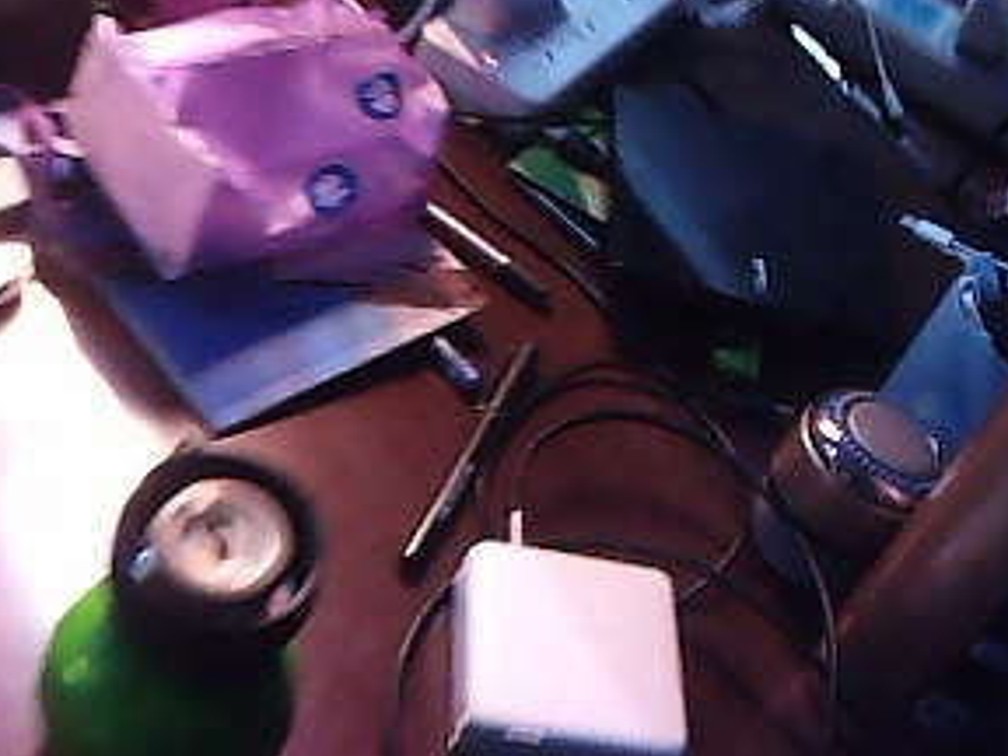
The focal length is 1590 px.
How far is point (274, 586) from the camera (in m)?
0.453
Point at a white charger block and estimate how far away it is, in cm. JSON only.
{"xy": [568, 645], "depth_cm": 56.6}
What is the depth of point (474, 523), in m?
0.634
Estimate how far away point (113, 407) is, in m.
0.627
